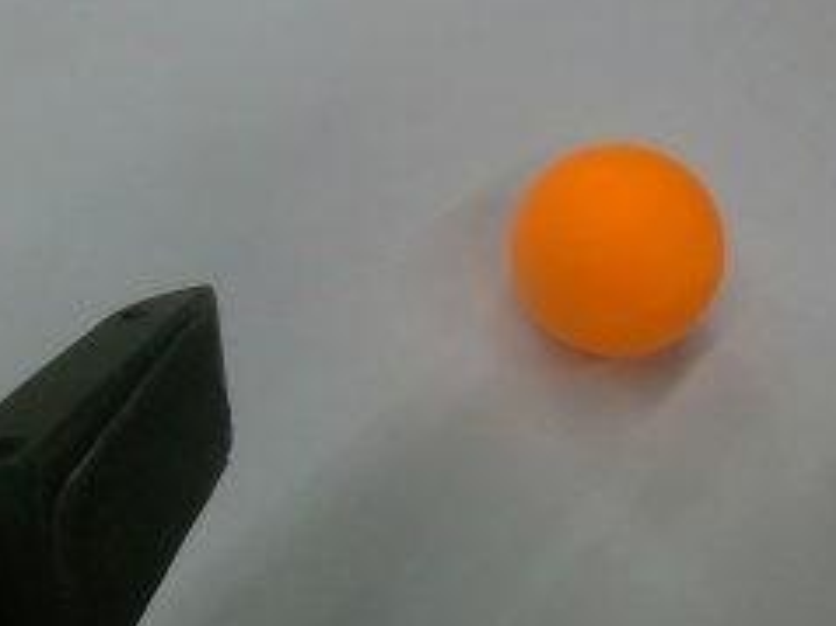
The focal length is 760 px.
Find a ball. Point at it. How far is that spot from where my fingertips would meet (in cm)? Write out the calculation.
Where the fingertips would meet: at (541, 323), depth ≈ 11.4 cm
Ball: at (620, 253), depth ≈ 12.8 cm
Forward = object depth − fingertip depth = 12.8 − 11.4 = 1.4 cm
Right of the fingertips ≈ 1.5 cm
Down from the fingertips ≈ -1.1 cm
Total distance = √(forward² + right² + down²) = √(1.4² + 1.5² + (-1.1)²) = 2.3 cm
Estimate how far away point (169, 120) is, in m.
0.174
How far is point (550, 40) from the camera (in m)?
0.206
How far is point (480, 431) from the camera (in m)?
0.141
